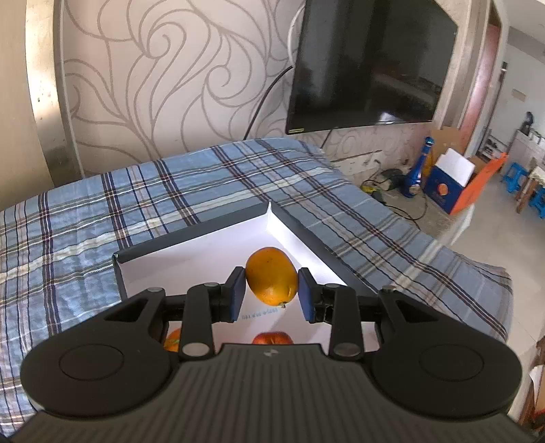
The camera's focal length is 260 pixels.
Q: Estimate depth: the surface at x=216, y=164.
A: 38.4 cm.
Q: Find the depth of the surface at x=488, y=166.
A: 84.4 cm.
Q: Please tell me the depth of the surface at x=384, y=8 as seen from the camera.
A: 44.1 cm.
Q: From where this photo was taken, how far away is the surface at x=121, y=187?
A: 30.8 cm.
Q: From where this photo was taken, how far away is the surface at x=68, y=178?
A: 33.5 cm.
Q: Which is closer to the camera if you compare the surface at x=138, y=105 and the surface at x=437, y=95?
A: The surface at x=138, y=105.
